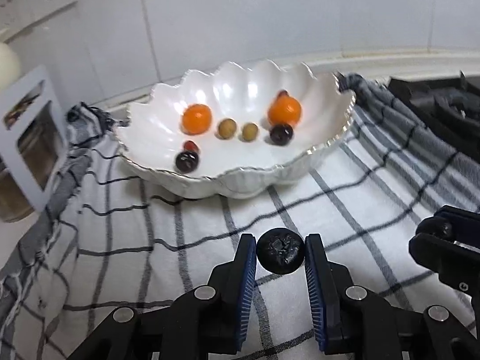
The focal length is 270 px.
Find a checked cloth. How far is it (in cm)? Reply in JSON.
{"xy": [176, 270], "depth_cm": 21.5}
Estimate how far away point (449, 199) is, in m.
0.25
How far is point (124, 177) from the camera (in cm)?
32.1
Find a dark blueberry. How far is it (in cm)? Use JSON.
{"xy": [281, 255], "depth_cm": 11.7}
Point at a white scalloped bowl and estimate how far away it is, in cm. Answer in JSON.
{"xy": [322, 146], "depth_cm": 22.7}
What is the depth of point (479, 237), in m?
0.11
